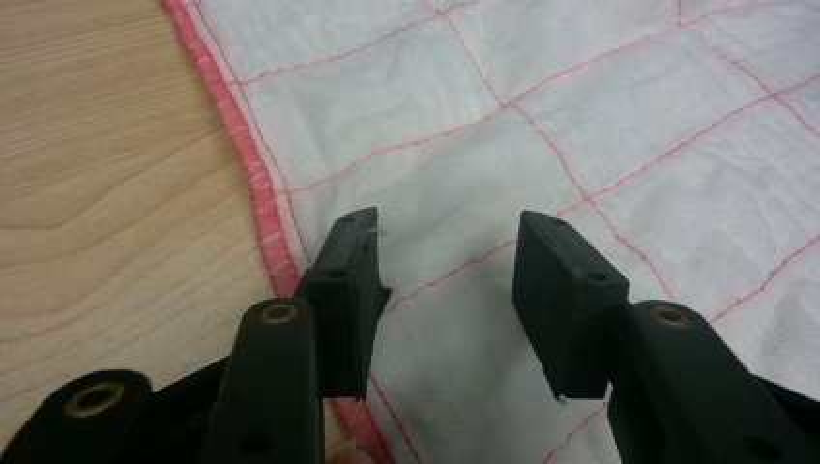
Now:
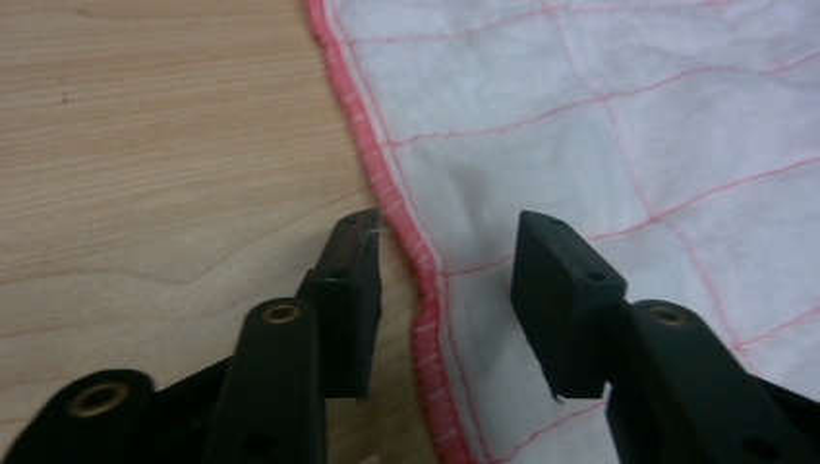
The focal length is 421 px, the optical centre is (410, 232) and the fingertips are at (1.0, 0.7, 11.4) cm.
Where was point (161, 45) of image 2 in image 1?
[21, 28]
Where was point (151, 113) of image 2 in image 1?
[15, 87]
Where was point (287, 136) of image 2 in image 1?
[152, 89]
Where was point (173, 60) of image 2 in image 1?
[34, 40]
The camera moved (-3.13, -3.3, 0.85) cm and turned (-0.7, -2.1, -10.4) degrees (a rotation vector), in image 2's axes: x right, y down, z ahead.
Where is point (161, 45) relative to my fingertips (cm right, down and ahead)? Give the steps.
In image 1: (21, 28)
Lens distortion: small
With the camera's turn undone = (21, 28) rotated by (0.7, 2.1, 10.4) degrees = (88, -36)
Shift in y = -36 - 45 = -81 px
Pixels from centre = -36 - 232 = -268 px
Depth = (focal length * move down - pixels from centre * move ahead) / shift = (421 * (-3.3) - (-268) * 0.85) / (-81) = (-1389.3 - (-227.8)) / (-81) = -1161.5 / (-81) = 14.3 cm
Right of the camera = (x - centre x) * depth / focal length = (161 - 410) * 14.3 / 421 = -8.5 cm
Down from the camera = (y - centre y) * depth / focal length = (45 - 232) * 14.3 / 421 = -6.4 cm
From the fingertips = (right, down, depth) - fingertips = (-8.5, -6.4, 14.3) - (1.0, 0.7, 11.4) = (-9.5, -7.1, 2.9) cm
Is that point where the fingertips would close? no
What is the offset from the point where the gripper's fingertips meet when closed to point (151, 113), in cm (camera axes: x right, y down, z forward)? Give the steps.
In image 1: (15, 87)
Lens distortion: small
With the camera's turn undone = (15, 87) rotated by (0.7, 2.1, 10.4) degrees = (73, 20)
Shift in y = 20 - 113 = -93 px
Pixels from centre = 20 - 232 = -212 px
Depth = (focal length * move down - pixels from centre * move ahead) / shift = (421 * (-3.3) - (-212) * 0.85) / (-93) = (-1389.3 - (-180.2)) / (-93) = -1209.1 / (-93) = 13.0 cm
Right of the camera = (x - centre x) * depth / focal length = (151 - 410) * 13.0 / 421 = -8.0 cm
Down from the camera = (y - centre y) * depth / focal length = (113 - 232) * 13.0 / 421 = -3.7 cm
From the fingertips = (right, down, depth) - fingertips = (-8.0, -3.7, 13.0) - (1.0, 0.7, 11.4) = (-9.0, -4.4, 1.6) cm
Is that point where the fingertips would close? no
